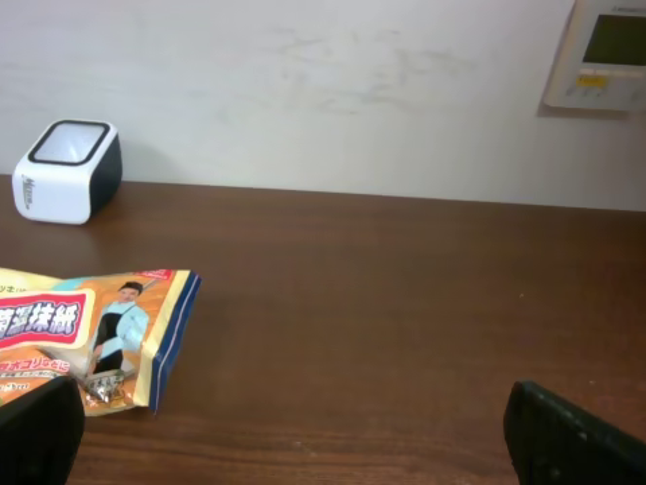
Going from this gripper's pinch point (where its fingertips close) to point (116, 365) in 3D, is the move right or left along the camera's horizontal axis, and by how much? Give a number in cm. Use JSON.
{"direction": "left", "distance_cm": 12.4}

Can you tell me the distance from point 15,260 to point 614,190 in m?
0.769

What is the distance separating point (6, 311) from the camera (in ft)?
0.965

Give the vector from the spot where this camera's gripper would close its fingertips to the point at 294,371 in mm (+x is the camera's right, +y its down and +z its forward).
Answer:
(-16, 63, 238)

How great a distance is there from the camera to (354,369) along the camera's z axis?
13.42 inches

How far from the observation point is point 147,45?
1.732 feet

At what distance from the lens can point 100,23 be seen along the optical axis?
0.512 metres

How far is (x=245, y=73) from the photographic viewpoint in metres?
0.550

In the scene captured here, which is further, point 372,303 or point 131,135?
point 131,135

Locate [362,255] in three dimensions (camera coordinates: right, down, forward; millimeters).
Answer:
(43, 14, 493)

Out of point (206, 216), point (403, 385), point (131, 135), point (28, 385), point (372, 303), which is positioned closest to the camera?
point (28, 385)

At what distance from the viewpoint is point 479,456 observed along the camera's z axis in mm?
287

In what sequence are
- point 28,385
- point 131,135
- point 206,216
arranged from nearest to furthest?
point 28,385, point 206,216, point 131,135

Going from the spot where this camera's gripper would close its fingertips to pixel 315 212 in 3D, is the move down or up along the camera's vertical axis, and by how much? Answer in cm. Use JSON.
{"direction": "up", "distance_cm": 7.4}

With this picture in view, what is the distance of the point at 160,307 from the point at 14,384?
3.90 inches

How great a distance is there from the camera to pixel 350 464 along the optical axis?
271 mm

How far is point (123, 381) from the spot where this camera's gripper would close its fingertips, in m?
0.210

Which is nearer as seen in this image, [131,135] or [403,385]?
[403,385]

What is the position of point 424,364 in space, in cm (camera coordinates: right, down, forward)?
(8.0, 9.7, 35.4)

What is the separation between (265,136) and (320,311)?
0.970 feet

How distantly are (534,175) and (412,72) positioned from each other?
0.775 ft

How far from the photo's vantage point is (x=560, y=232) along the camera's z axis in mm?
594

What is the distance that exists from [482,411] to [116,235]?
40.3 cm

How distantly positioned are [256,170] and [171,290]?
0.331 m

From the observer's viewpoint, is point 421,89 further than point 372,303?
Yes

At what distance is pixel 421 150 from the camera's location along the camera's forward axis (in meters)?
0.611

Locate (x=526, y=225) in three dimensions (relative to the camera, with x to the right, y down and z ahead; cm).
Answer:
(27.1, -2.2, 60.2)
